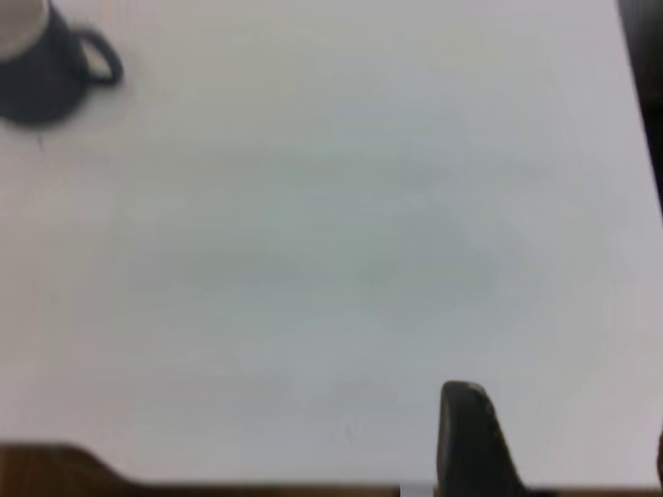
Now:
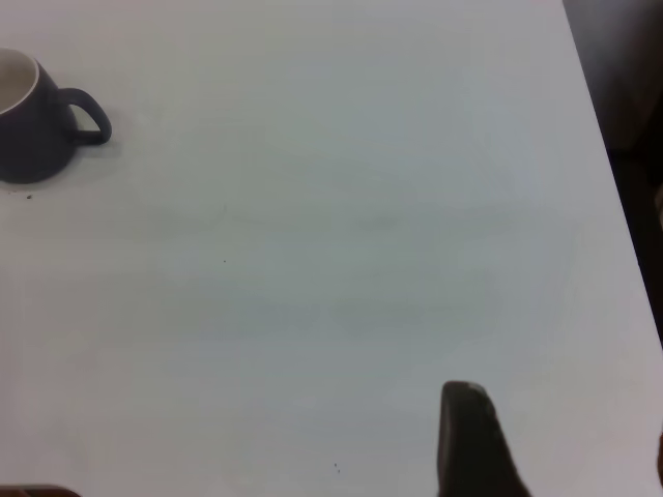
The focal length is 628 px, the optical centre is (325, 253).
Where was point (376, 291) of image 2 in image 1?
[394, 253]
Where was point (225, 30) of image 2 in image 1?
out of view
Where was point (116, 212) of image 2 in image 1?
[127, 159]
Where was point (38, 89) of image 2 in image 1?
[48, 25]
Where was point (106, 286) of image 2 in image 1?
[116, 236]
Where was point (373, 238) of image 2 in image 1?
[393, 197]
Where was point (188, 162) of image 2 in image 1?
[202, 108]
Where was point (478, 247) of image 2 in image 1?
[502, 211]
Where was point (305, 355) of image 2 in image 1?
[318, 316]
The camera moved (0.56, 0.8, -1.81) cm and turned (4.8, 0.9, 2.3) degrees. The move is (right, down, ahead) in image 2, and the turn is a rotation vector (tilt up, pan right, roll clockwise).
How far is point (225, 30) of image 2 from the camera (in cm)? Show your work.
Same point in image 1: out of view, so can't triangulate
Estimated depth ≈ 64.2 cm
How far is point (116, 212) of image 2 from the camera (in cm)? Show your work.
Same point in image 1: (127, 159)
Lens distortion: small
With the camera's turn undone = (127, 159) rotated by (-4.8, -0.9, -2.3) degrees = (115, 220)
Parallax in y = 220 − 212 = 8 px, too small to triangulate
Estimated depth ≈ 54.2 cm
